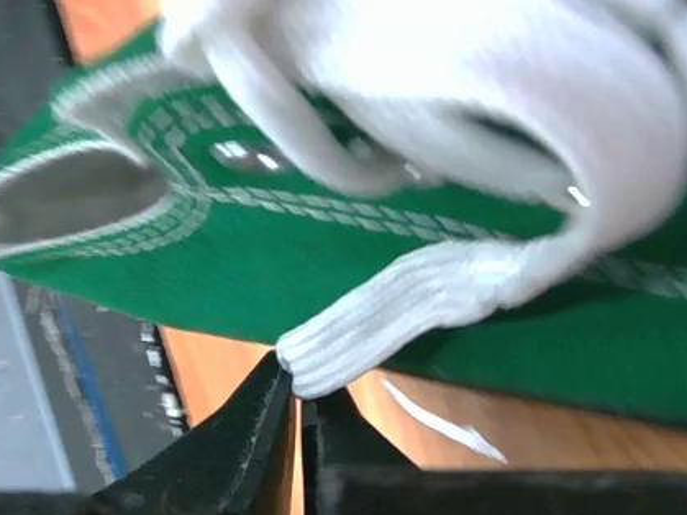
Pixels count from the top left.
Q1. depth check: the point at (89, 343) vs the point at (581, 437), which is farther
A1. the point at (89, 343)

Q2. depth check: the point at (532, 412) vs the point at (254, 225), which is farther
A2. the point at (532, 412)

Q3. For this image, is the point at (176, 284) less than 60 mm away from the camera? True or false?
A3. false

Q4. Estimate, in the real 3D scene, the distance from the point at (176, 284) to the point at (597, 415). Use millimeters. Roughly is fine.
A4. 78 mm

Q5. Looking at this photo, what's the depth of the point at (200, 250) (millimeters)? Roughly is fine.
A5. 116 mm

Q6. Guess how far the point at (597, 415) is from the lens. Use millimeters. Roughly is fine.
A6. 122 mm

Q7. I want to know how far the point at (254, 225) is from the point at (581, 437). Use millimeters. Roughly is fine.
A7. 70 mm

